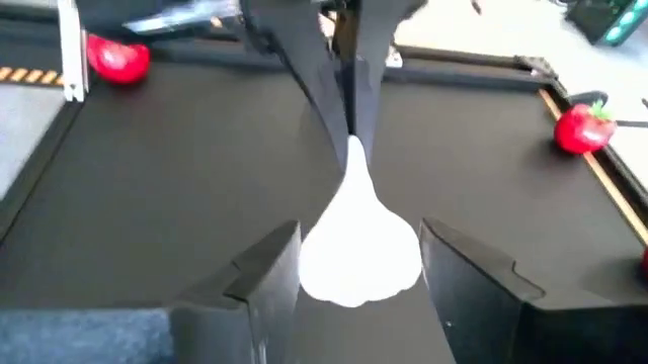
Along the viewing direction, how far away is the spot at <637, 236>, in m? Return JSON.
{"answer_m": 0.410}
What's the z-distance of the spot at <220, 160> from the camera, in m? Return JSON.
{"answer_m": 0.388}
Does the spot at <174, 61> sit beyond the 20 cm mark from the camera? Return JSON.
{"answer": true}
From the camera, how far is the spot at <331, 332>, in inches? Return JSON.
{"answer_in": 11.4}
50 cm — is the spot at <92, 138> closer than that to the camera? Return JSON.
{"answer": true}
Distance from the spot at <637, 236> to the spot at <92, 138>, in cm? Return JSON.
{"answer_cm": 67.8}
